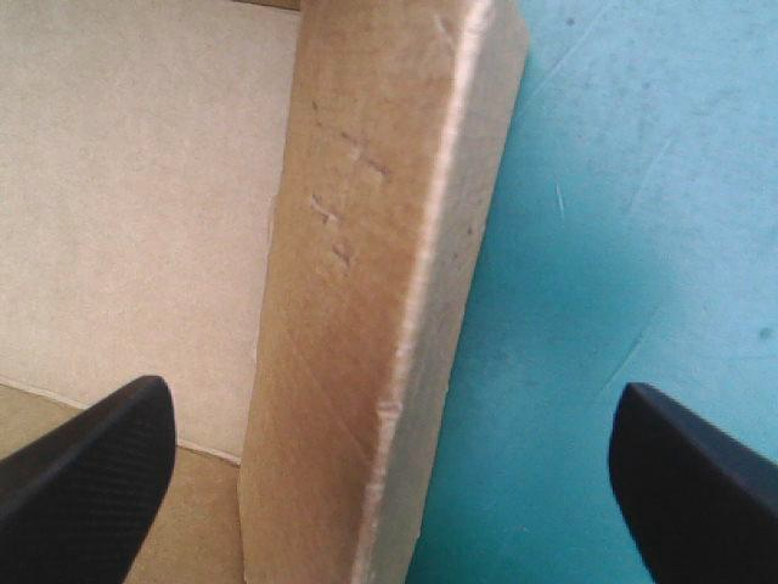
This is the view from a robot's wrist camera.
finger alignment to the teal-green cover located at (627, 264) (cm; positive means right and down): 8, 0
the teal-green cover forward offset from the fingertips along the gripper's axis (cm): 8
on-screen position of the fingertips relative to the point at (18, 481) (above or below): above
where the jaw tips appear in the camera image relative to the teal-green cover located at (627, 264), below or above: below
